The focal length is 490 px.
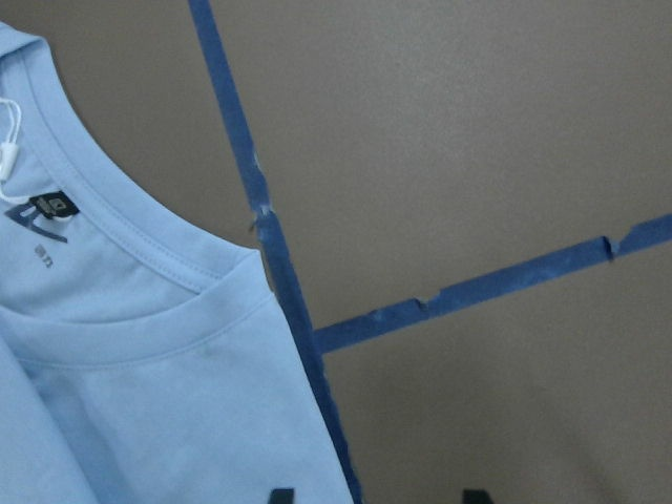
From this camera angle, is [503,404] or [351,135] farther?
[351,135]

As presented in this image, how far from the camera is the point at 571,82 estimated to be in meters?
0.21

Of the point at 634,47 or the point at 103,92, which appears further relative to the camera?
the point at 103,92

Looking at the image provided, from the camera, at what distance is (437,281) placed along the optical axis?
193mm

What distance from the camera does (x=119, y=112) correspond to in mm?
228

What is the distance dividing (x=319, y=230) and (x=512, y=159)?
0.09 meters

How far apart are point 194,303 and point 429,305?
0.10 m

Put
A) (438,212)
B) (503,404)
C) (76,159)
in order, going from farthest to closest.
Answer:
(76,159) > (438,212) > (503,404)

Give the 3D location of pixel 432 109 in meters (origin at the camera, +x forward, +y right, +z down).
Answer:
(0.213, 0.042, -0.062)

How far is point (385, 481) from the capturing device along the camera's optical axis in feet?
0.58

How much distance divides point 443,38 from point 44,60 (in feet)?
0.64

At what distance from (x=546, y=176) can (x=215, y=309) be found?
5.74 inches

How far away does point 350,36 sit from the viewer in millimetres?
227

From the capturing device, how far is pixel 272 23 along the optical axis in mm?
232

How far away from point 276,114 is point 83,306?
0.12 m

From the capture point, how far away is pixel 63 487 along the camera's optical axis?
0.18 metres

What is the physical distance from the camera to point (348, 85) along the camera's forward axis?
220mm

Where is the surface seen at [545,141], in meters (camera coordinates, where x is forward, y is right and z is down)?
(0.204, 0.087, -0.046)

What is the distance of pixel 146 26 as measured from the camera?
9.41 inches

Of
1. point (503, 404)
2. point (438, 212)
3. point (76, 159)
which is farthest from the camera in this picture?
point (76, 159)

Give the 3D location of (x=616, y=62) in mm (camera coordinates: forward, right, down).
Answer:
(210, 121, -82)

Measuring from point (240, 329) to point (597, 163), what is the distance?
0.526 feet

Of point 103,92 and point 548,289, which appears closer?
point 548,289
